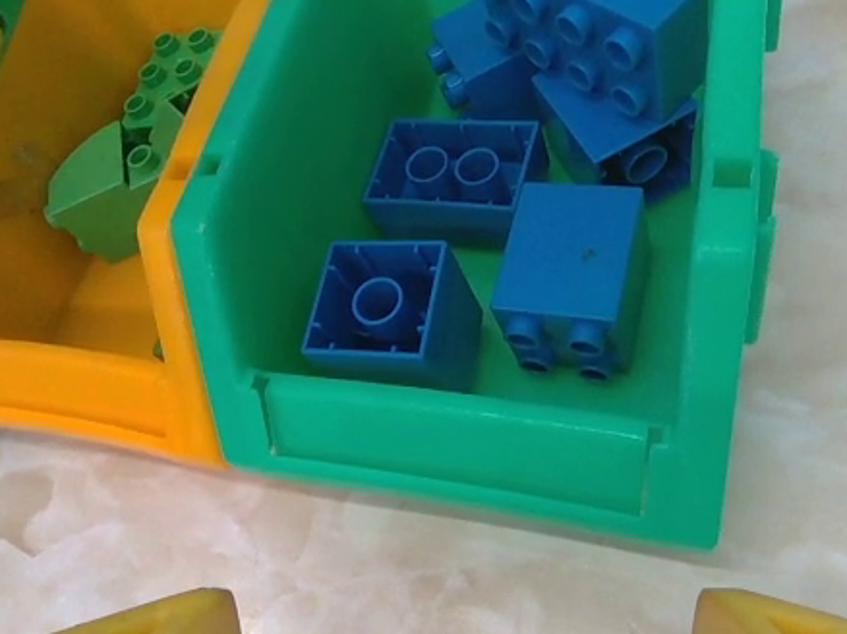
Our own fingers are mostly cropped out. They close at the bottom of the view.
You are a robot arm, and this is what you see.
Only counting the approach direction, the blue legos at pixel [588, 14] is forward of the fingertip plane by 131 mm.
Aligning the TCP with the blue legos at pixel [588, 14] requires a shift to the right.
